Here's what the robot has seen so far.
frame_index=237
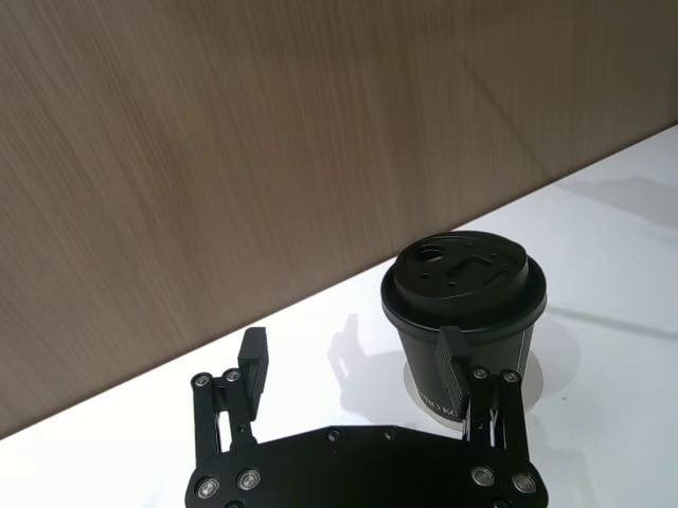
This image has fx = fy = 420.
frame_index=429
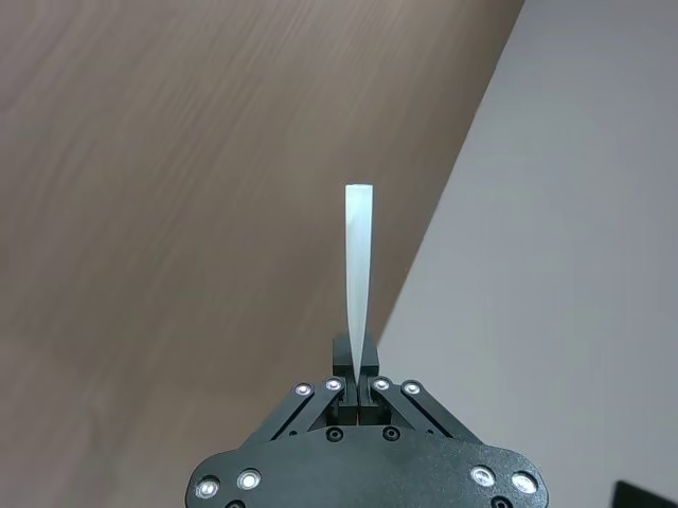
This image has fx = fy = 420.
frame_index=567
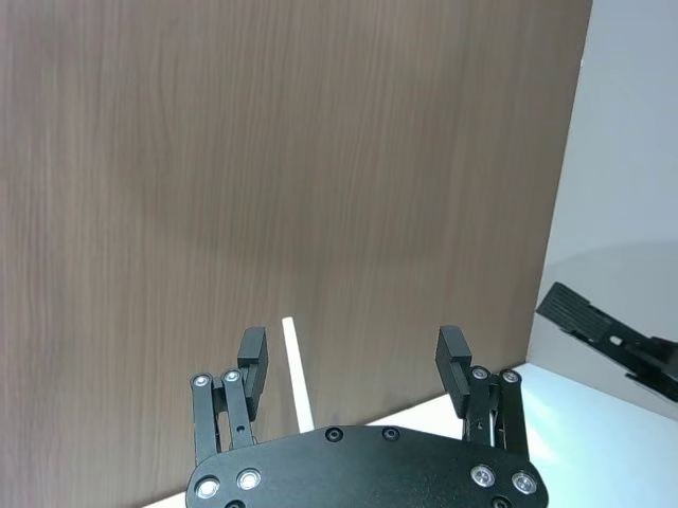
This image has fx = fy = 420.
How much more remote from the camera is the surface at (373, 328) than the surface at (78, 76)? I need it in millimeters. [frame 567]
222 millimetres
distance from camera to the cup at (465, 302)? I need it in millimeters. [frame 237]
202 millimetres
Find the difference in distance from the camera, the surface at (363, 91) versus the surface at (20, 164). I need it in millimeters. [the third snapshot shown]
147 millimetres
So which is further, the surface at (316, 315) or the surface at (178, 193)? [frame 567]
the surface at (316, 315)
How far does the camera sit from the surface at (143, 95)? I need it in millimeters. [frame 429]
263 millimetres
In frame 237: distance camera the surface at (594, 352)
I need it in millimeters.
288 millimetres
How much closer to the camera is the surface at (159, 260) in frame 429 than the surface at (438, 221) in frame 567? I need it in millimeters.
207 millimetres
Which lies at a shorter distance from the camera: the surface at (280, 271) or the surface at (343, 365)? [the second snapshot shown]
the surface at (343, 365)
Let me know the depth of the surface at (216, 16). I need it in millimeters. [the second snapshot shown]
285 millimetres
